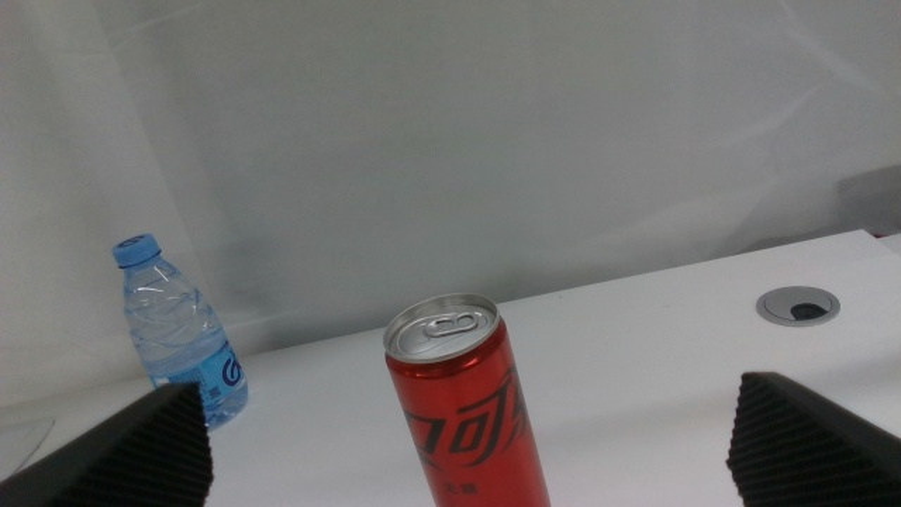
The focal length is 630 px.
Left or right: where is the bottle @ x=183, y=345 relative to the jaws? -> left
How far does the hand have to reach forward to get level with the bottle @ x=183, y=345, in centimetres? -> approximately 34.9 centimetres
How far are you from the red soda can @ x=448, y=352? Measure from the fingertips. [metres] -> approximately 0.141 metres
